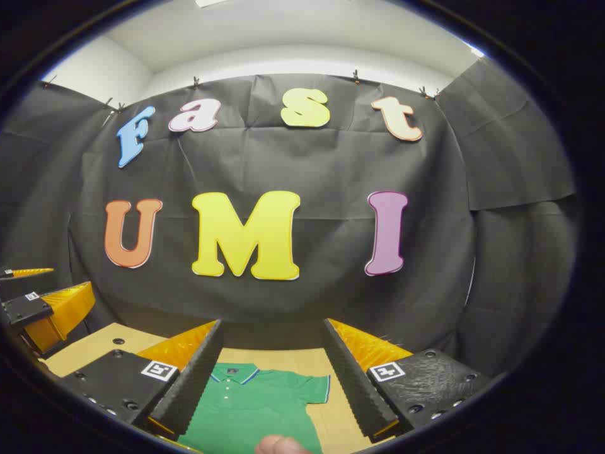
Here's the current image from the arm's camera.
distance from camera to the surface at (x=338, y=178)	681 millimetres
the surface at (x=310, y=345) observed depth	651 millimetres
the surface at (x=421, y=201) depth	686 millimetres
